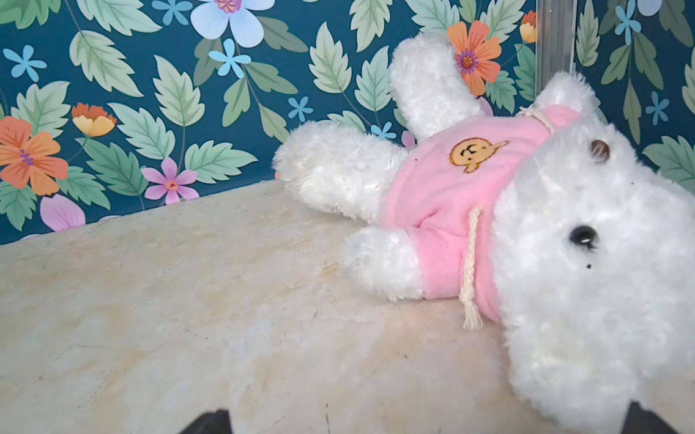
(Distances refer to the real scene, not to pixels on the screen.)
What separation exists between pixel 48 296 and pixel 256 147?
8.81 inches

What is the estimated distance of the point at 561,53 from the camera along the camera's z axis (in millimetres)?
434

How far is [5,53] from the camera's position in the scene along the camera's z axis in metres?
0.439

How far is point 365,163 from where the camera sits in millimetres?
305

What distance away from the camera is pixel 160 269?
39.8cm

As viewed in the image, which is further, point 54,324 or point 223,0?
point 223,0

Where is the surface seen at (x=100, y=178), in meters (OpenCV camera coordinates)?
(-0.268, -0.041, 0.506)

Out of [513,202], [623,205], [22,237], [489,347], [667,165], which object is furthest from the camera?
[22,237]

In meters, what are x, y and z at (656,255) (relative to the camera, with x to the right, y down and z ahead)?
(0.130, 0.015, 0.155)

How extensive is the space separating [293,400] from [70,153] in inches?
15.26

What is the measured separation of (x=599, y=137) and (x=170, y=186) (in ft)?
1.501

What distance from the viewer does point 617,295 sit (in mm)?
166

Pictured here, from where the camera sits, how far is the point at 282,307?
31.5 centimetres

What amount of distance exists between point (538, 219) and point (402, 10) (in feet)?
1.052

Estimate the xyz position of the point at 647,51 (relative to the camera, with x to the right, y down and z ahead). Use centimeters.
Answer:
(27.5, -14.2, 33.5)

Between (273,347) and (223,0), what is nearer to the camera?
(273,347)

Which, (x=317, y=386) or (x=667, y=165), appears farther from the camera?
(x=667, y=165)

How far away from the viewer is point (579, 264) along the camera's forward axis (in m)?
0.174

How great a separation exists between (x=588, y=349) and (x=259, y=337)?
210mm

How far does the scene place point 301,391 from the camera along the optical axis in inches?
10.12

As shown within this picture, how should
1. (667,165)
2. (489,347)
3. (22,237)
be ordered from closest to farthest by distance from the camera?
(489,347), (667,165), (22,237)

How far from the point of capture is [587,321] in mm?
172

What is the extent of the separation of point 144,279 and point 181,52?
213mm
